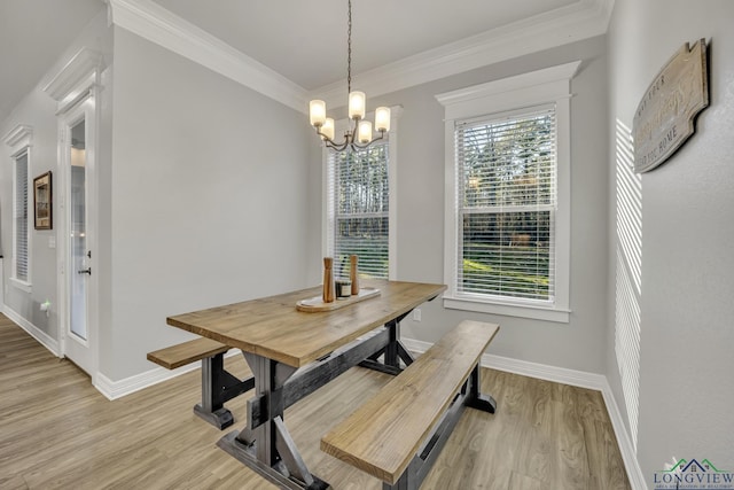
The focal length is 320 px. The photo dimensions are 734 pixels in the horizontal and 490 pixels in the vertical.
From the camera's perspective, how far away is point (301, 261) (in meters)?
4.01

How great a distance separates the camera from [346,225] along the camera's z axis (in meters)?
3.85

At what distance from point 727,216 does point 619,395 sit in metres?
1.61

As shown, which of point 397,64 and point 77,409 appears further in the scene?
point 397,64

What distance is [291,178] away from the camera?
3.86 meters

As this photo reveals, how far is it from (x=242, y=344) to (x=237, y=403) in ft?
4.18

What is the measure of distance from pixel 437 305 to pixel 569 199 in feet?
4.85

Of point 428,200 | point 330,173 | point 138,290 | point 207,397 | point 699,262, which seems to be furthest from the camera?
point 330,173

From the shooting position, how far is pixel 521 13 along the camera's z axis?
2557 mm

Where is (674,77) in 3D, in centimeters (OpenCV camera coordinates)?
(108, -59, 112)

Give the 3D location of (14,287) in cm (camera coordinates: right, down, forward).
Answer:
(-500, 60, 453)

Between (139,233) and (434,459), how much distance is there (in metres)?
2.56

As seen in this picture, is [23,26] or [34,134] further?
[34,134]

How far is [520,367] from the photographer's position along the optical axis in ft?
9.18

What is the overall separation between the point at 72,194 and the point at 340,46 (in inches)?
112

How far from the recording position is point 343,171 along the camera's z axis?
3861 millimetres

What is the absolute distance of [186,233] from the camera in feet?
9.21

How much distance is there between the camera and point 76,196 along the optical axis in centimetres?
291

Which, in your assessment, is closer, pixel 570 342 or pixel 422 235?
pixel 570 342

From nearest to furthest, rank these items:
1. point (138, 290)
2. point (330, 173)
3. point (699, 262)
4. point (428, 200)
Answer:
point (699, 262) < point (138, 290) < point (428, 200) < point (330, 173)

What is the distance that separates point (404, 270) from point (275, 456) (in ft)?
6.89

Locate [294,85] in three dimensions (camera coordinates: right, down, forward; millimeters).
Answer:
(-853, -1867, 3740)

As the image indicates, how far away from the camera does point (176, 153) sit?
2.72m
